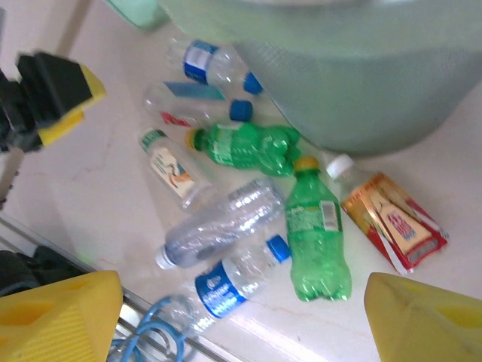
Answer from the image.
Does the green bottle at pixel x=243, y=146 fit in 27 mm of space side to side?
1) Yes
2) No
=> 2) No
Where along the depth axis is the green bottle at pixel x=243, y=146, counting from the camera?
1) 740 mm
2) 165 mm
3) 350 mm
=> 3) 350 mm
